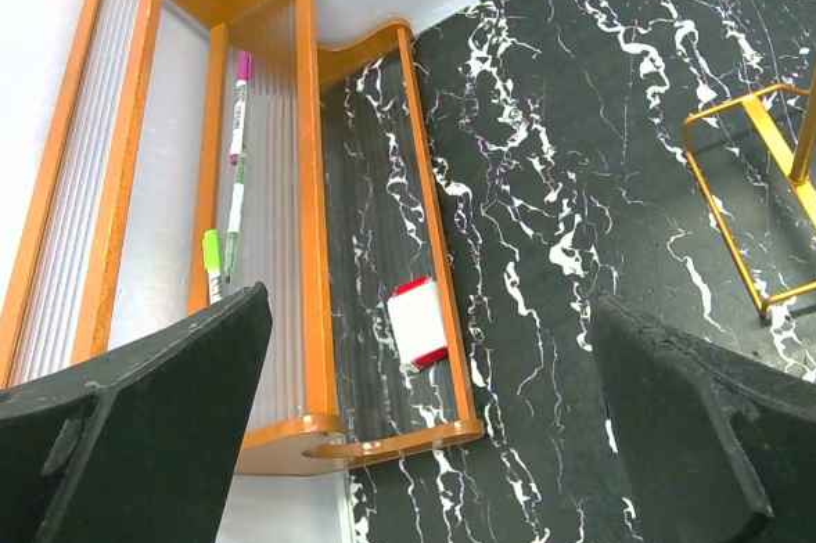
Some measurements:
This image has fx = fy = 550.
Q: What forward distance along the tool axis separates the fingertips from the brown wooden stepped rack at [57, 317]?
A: Around 7.8 cm to go.
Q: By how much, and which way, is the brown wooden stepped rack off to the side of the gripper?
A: About 21.5 cm left, I think.
